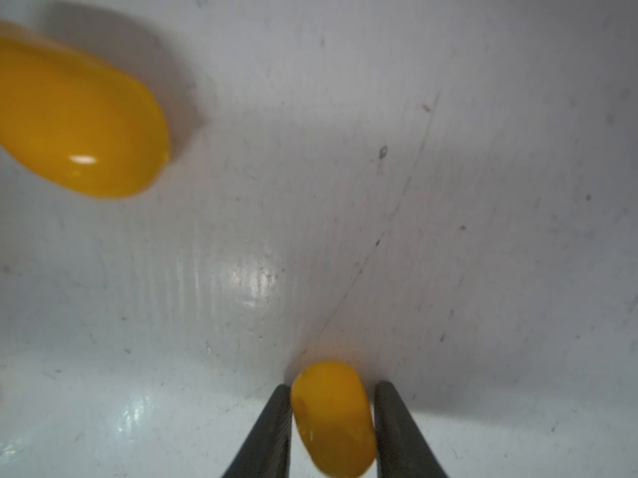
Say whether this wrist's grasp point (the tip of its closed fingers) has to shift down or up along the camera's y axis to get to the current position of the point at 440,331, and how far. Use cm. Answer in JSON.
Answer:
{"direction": "up", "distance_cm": 2.5}

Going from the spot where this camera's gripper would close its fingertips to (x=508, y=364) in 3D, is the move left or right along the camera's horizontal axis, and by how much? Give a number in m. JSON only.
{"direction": "right", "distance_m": 0.062}

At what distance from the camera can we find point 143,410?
0.096m

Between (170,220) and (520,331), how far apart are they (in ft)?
0.361

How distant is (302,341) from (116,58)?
0.086m

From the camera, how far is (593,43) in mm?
64

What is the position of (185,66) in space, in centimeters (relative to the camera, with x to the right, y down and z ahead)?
(-3.1, -3.7, 6.1)

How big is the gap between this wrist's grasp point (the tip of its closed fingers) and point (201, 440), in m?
0.051

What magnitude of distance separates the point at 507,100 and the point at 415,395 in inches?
3.43

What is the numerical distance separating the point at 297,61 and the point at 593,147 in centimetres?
7.6

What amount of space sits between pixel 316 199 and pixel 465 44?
0.153ft

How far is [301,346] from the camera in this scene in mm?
88

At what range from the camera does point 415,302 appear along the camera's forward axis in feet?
0.274

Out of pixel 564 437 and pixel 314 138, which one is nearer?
pixel 314 138

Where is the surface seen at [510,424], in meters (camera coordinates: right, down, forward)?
(0.069, 0.063, 0.100)

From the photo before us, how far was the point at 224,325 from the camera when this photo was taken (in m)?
0.085

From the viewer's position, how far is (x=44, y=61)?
4.8 cm

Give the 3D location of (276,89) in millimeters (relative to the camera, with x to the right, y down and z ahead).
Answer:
(-10, -33, 63)

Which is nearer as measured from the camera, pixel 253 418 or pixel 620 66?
pixel 620 66

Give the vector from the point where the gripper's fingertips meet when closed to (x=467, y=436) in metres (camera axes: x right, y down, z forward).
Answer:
(0.055, 0.016, 0.007)

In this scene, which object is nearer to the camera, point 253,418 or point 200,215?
point 200,215

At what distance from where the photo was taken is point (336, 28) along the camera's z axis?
0.060 m

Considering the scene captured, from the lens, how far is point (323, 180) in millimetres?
71

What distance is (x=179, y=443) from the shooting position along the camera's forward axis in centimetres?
10.2
